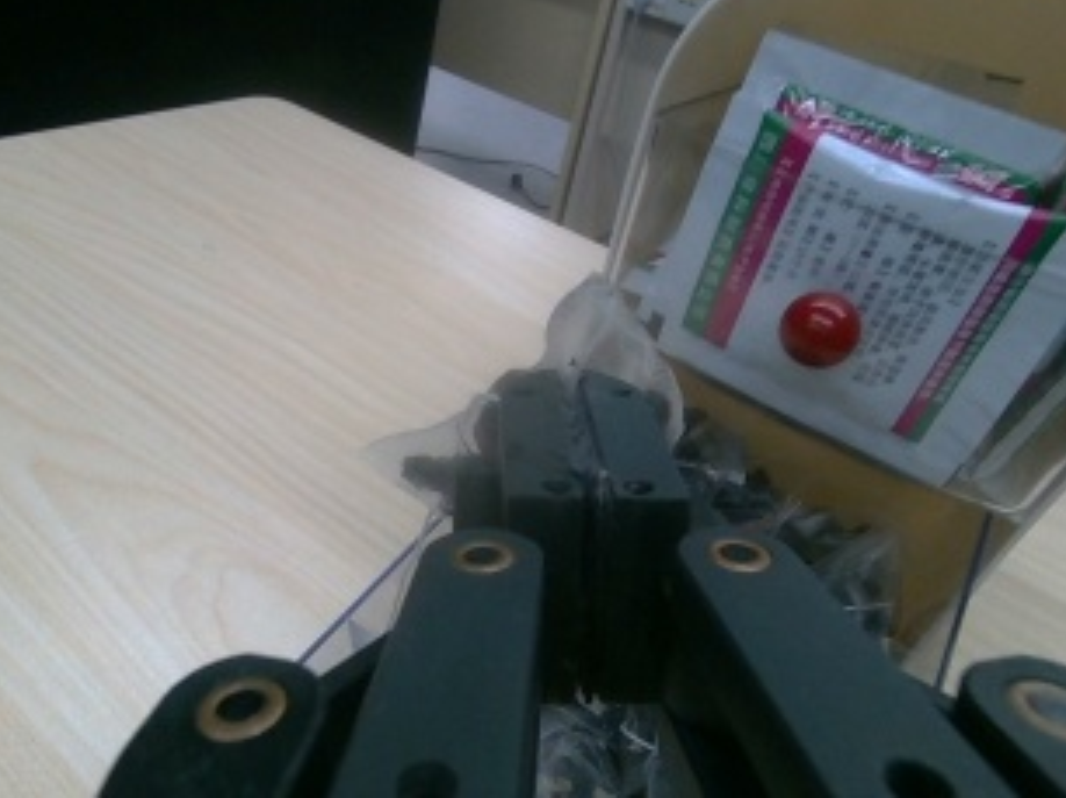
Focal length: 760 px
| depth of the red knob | 17 cm |
